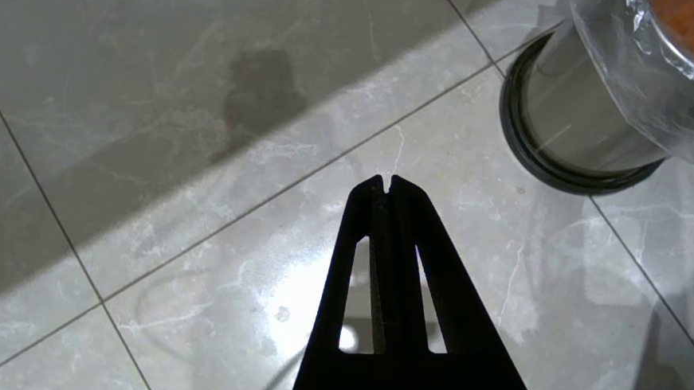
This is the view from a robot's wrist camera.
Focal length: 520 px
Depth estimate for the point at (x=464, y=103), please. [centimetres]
71cm
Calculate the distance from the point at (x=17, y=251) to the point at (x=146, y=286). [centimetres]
18cm
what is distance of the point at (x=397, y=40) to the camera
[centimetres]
73cm
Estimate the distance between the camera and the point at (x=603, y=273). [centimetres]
66cm
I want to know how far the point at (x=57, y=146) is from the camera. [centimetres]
69cm
